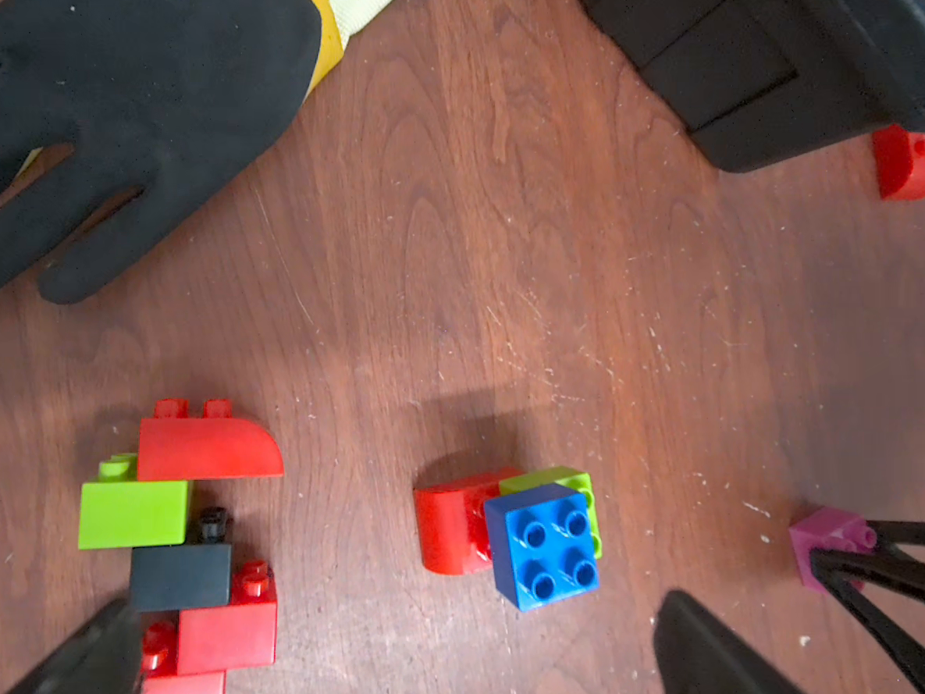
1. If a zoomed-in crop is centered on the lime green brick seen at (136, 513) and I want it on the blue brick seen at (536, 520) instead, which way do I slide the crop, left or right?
right
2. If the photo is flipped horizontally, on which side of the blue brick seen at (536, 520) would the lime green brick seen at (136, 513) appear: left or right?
right
